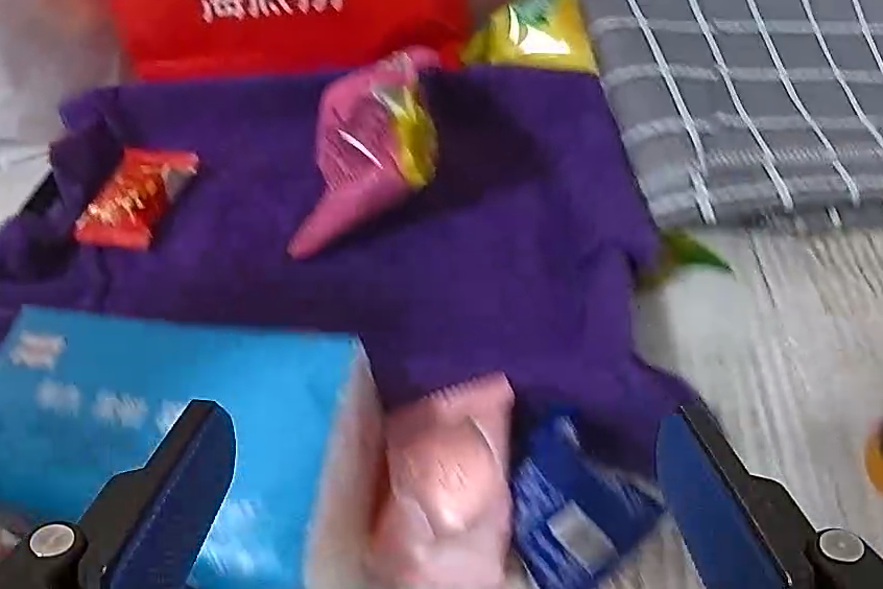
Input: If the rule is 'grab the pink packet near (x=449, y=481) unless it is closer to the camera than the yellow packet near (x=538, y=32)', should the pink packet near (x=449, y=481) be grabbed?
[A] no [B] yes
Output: [A] no
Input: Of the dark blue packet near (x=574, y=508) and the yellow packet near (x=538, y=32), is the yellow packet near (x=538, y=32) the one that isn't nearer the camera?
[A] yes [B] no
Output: [A] yes
